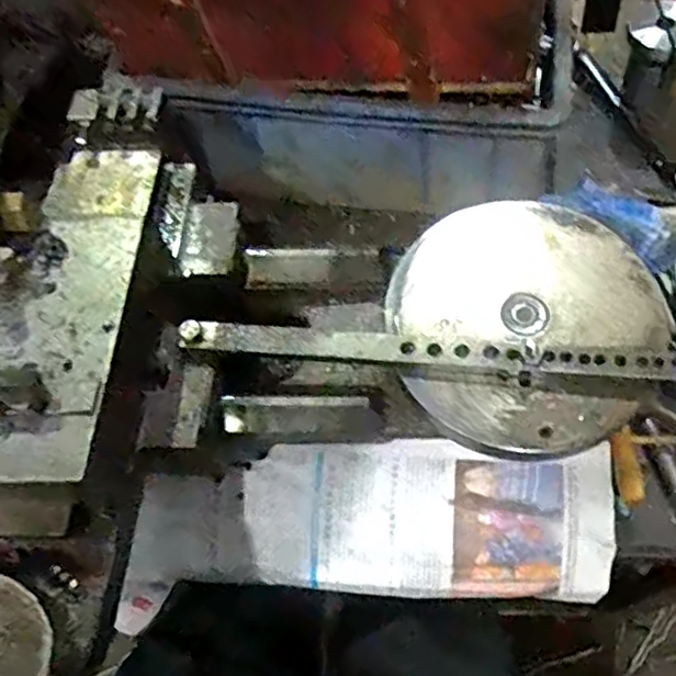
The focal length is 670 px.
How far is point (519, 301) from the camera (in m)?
0.459
